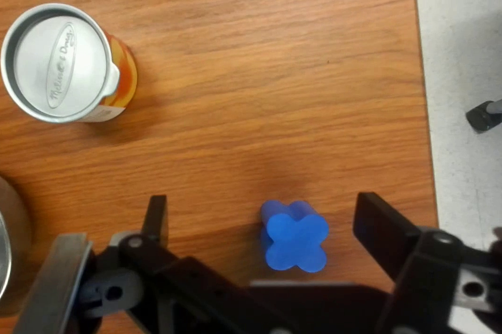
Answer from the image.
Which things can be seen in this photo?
A can, a blue four-lobed block, part of a round metal object and black gripper parts are in view, with a wooden tabletop beneath.
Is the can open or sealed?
The can looks sealed, with its lid still on.
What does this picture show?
It shows a wooden surface seen from above, with a few objects on it and a dark gripper reaching in from the bottom edge.
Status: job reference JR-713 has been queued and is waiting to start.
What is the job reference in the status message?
JR-713
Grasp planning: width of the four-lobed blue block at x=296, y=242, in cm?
4.0 centimeters
